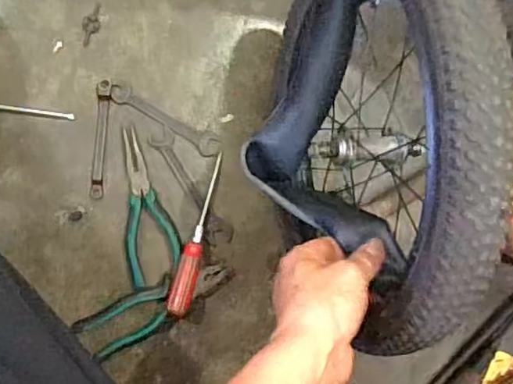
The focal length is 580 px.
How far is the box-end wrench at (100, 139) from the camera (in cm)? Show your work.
Opposite edges: (104, 79), (97, 199)
Physical size across the view ≈ 14.6 cm
Apparent size = √((104 − 97)² + (199 − 79)²) = 120 px
Depth = focal length × physical size / apparent size = 580 × 14.6 / 120 = 70.6 cm
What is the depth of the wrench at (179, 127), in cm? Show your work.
Opposite edges: (112, 86), (219, 151)
Physical size across the view ≈ 15.4 cm
Apparent size = √((219 − 112)² + (151 − 86)²) = 125 px
Depth = focal length × physical size / apparent size = 580 × 15.4 / 125 = 71.5 cm
